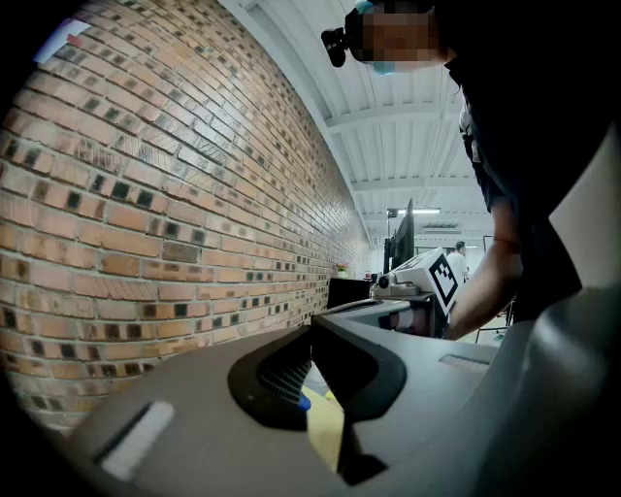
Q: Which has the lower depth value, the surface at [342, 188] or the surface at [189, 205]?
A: the surface at [189, 205]
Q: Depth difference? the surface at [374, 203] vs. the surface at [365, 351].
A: about 359cm
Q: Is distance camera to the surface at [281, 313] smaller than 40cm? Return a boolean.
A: false
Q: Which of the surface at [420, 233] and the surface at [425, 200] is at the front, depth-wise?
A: the surface at [425, 200]
